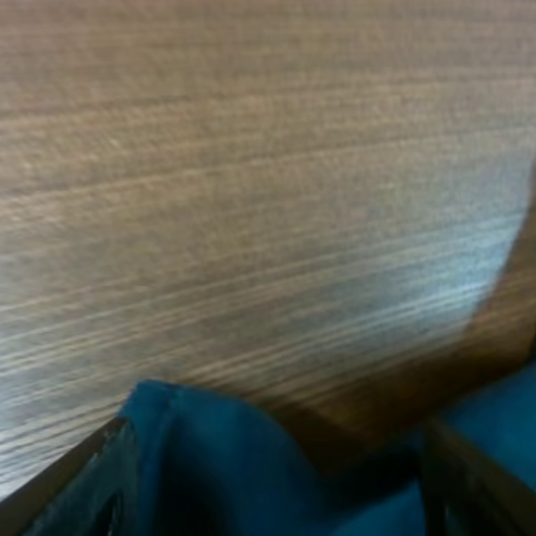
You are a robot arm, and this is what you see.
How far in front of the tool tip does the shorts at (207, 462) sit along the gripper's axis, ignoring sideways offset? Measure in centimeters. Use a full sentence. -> In the pointing direction, the distance still to close between the jaws and the shorts at (207, 462) is 2.6cm.
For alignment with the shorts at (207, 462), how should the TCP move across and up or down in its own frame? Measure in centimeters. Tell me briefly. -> You'd move 2.0cm to the left and 3.5cm down.
